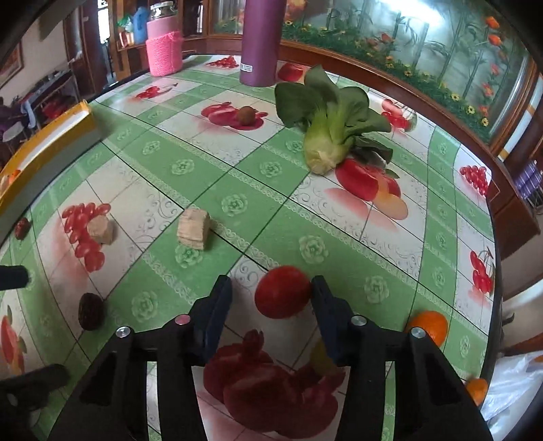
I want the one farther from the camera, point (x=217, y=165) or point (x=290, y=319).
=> point (x=217, y=165)
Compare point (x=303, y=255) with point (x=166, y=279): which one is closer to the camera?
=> point (x=166, y=279)
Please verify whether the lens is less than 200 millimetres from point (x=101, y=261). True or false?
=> true
